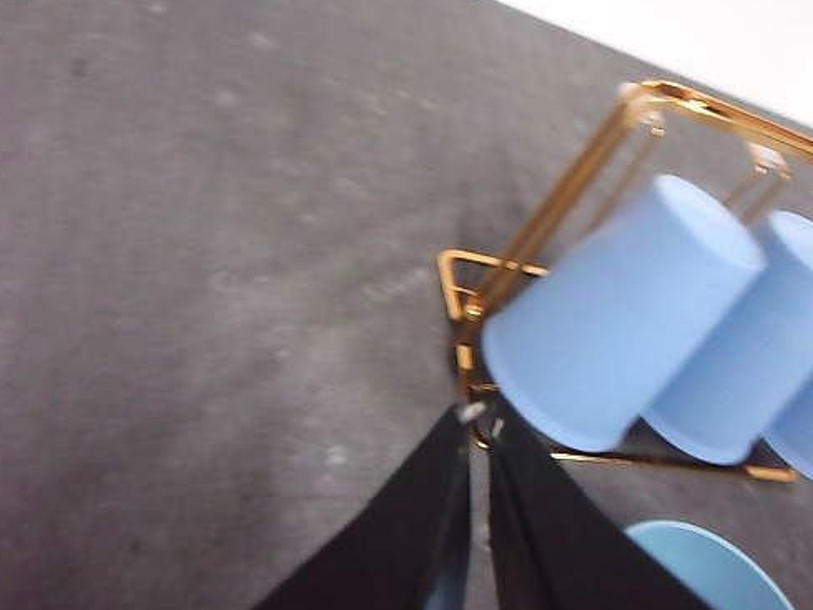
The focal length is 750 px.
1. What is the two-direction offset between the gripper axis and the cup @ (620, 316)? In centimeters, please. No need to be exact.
Right: 6 centimeters, then down: 6 centimeters.
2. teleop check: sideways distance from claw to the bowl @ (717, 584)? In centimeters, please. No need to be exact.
Right: 10 centimeters.
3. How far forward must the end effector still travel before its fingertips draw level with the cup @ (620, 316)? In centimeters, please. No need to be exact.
17 centimeters.
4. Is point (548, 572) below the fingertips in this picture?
Yes.
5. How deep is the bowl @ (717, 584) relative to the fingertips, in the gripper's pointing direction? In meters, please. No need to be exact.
0.15 meters.
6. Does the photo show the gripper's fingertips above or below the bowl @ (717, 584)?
Above.
